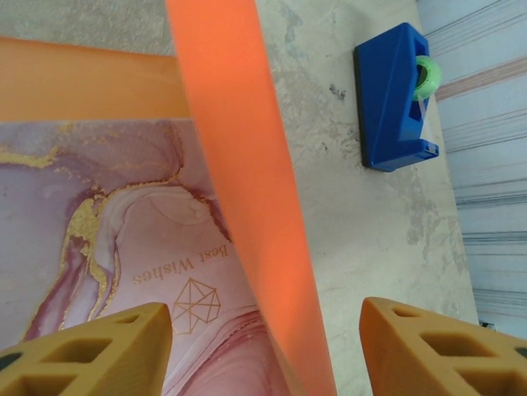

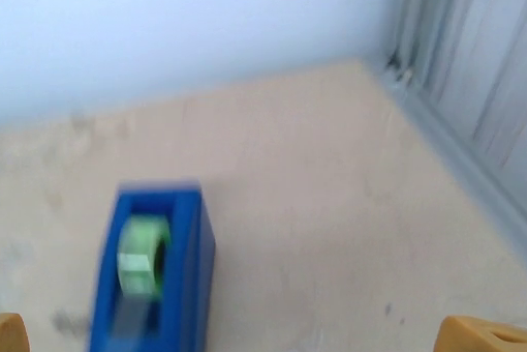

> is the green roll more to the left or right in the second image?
Left.
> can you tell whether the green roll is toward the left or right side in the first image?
Right.
